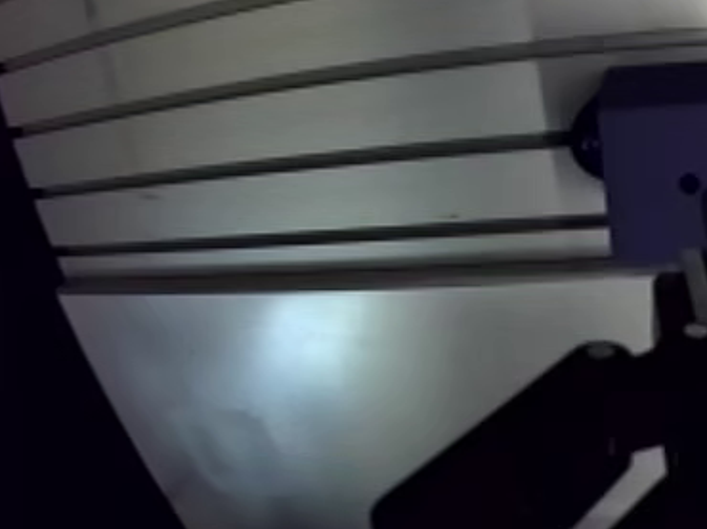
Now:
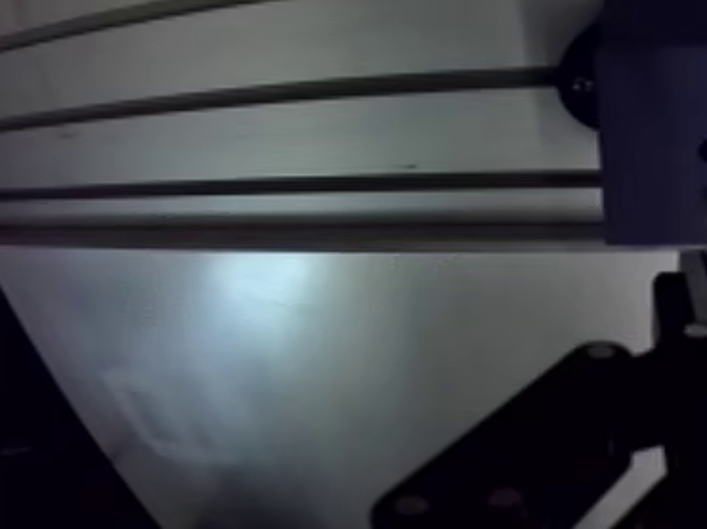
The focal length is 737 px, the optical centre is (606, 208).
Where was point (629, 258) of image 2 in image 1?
[635, 283]
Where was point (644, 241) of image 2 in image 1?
[646, 262]
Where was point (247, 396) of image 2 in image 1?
[304, 426]
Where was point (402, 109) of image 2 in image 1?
[445, 169]
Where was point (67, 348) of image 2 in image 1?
[135, 390]
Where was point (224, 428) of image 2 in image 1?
[281, 459]
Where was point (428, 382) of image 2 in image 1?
[467, 404]
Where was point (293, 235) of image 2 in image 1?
[352, 278]
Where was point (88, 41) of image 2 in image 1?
[172, 115]
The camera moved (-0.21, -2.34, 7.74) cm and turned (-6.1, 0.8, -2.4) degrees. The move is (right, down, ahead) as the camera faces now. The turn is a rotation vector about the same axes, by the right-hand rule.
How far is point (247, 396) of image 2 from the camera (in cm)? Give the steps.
In image 1: (304, 426)
Lens distortion: too large to triangulate
Depth ≈ 42.0 cm
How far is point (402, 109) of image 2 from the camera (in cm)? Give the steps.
In image 1: (445, 169)
Lens distortion: too large to triangulate
Depth ≈ 31.5 cm
